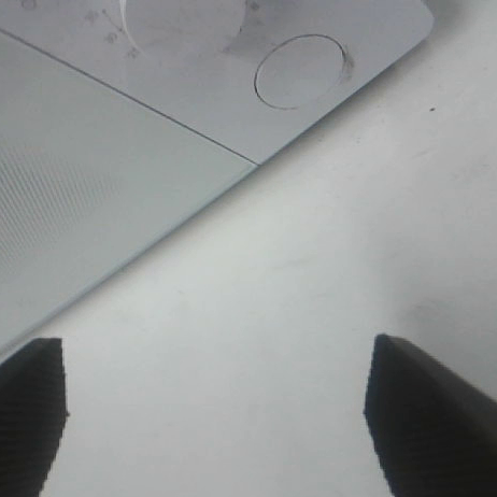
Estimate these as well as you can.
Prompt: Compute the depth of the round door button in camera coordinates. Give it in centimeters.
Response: About 21.4cm

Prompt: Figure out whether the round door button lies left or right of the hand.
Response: Right

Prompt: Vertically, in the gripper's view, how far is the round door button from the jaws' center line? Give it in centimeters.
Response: Up 5.8cm

